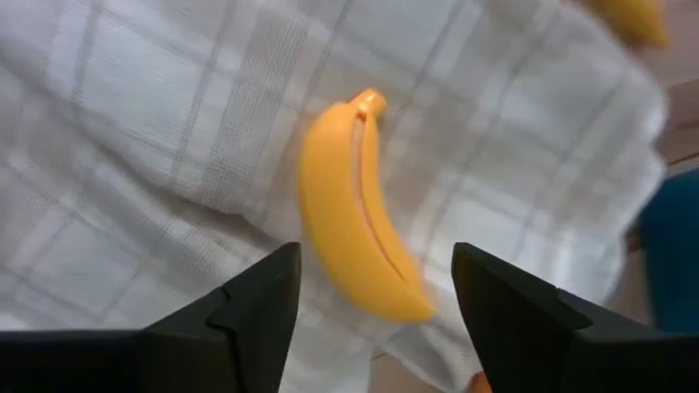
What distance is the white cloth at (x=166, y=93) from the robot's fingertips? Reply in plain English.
The straight-line distance between the gripper tips and the white cloth is 10cm.
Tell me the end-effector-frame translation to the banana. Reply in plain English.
In the end effector's own frame, reaching the banana takes a move of 0cm left, 1cm down and 2cm forward.
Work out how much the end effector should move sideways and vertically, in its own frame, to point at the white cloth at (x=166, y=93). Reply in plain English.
The in-plane displacement from the gripper axis to the white cloth at (x=166, y=93) amounts to 8cm left and 5cm up.
